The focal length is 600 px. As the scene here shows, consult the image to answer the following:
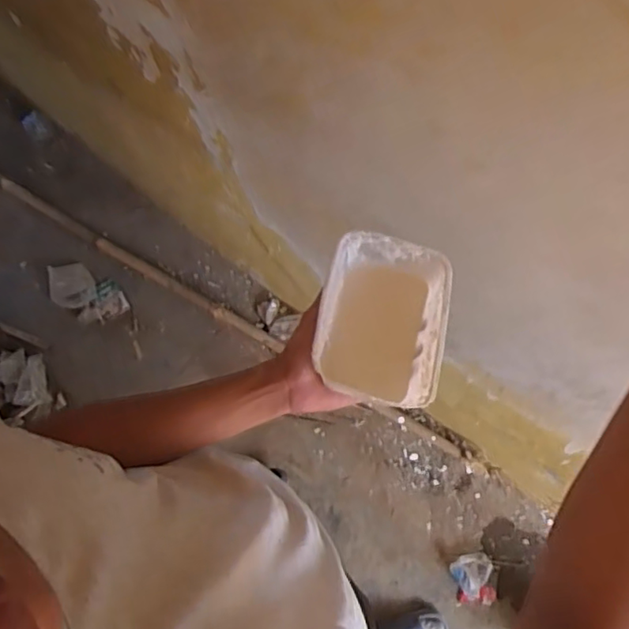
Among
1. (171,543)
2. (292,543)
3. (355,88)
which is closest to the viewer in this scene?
(171,543)

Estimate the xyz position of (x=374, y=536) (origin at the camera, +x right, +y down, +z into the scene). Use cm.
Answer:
(15.4, 56.6, 153.2)

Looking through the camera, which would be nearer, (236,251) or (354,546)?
(354,546)

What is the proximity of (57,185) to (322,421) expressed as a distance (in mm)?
1142

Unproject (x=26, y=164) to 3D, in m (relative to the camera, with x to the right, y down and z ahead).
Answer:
(-0.916, -0.476, 1.907)

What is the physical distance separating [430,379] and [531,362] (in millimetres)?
392

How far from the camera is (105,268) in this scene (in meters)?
1.72

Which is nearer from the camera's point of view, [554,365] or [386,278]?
[554,365]

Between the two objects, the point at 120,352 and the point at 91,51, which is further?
the point at 120,352

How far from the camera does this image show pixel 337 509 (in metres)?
1.55

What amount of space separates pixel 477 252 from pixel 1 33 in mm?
1536

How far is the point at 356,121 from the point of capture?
0.71m

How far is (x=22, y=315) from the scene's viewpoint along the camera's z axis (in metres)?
1.73

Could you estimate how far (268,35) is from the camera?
2.241 feet

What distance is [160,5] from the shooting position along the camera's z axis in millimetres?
788

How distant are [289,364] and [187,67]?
553 millimetres

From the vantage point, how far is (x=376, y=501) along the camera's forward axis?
1.54 metres

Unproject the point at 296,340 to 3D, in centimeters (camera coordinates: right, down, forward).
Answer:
(-1.7, 2.6, 58.7)

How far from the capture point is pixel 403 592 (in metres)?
1.48

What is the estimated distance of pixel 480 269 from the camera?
2.524ft

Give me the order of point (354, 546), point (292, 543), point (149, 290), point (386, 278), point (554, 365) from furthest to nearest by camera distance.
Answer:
point (149, 290) > point (354, 546) > point (386, 278) > point (554, 365) > point (292, 543)

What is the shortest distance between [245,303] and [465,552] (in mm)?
869

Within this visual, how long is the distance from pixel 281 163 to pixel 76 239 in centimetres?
100.5
